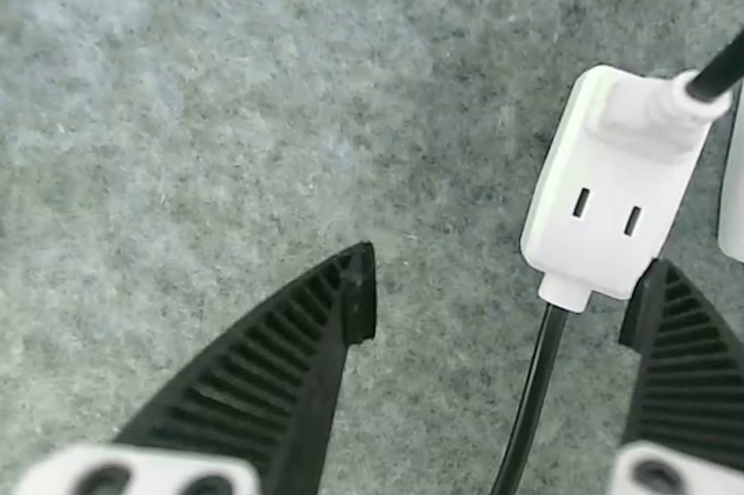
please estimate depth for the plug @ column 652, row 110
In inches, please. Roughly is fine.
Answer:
From the lens, the plug @ column 652, row 110 is about 5 in away.
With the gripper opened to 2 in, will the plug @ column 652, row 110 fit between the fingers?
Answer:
yes
